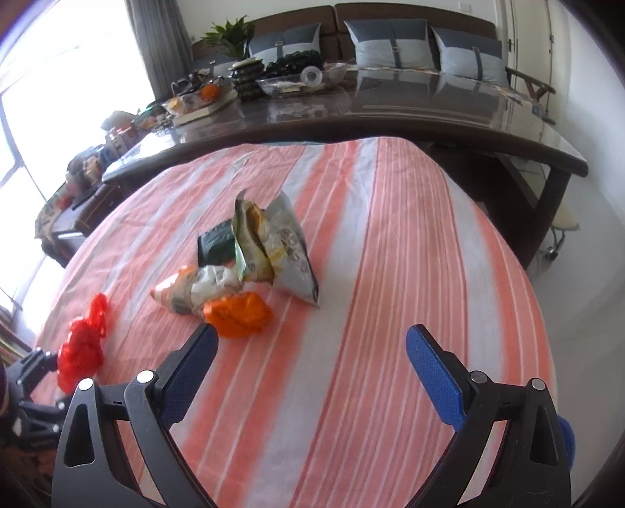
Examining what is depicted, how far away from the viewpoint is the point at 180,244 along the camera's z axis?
24.4cm

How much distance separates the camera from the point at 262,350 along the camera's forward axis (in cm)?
15.6

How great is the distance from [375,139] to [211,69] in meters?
1.973

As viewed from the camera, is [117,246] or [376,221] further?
[117,246]

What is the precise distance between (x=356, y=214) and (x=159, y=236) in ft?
0.785

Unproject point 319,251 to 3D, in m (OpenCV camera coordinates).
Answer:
(0.008, -0.006, 0.204)

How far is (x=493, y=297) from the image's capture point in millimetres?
137

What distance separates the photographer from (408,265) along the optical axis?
0.173m

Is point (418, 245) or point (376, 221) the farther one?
point (376, 221)

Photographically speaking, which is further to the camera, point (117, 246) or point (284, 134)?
point (284, 134)

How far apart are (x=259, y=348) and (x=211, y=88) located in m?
0.733

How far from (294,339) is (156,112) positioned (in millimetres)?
1726

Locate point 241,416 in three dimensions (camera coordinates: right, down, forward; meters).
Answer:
(-0.044, 0.102, 0.127)

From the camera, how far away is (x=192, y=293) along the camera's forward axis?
0.156 metres

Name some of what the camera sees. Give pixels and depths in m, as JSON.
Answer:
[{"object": "wrappers", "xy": [250, 266], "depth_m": 0.153}]

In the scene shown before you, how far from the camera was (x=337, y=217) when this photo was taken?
227 mm

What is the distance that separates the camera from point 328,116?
35.4cm

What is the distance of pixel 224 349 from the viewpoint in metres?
0.160
